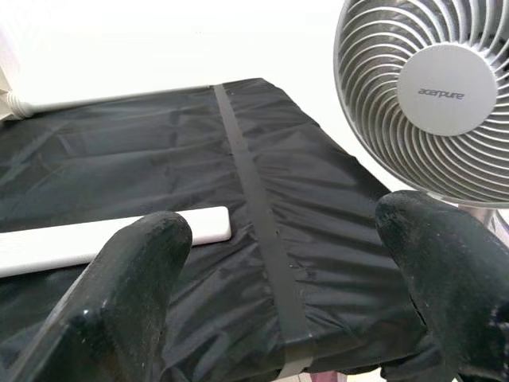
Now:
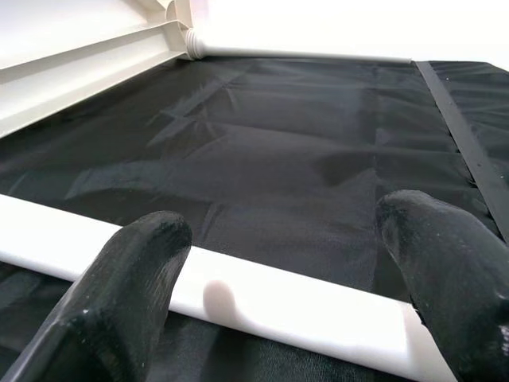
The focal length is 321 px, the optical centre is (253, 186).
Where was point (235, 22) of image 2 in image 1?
[54, 79]
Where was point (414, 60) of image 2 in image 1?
[213, 85]
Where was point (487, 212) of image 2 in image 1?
[233, 169]
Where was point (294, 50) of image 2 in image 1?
[116, 93]
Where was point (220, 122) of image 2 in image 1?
[57, 161]
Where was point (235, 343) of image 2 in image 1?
hidden
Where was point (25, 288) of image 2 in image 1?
out of view
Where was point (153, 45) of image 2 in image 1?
out of view
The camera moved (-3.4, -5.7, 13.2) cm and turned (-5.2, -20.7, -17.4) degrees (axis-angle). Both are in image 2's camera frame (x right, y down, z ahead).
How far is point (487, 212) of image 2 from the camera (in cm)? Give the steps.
In image 1: (233, 169)
Lens distortion: small
With the camera's turn undone = (233, 169) rotated by (5.2, 20.7, 17.4) degrees = (362, 151)
Disparity in x = 362 − 487 = -125 px
Pixels from centre = 362 − 253 = 109 px
Depth = (focal length × move right − pixels from centre × move ahead) ÷ disparity = (321 × (-3.4) − 109 × 13.2) ÷ (-125) = (-1091.4 − 1438.8) ÷ (-125) = -2530.2 ÷ (-125) = 20.2 cm
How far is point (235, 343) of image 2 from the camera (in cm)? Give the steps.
In image 1: hidden, so can't triangulate
Depth ≈ 14.1 cm
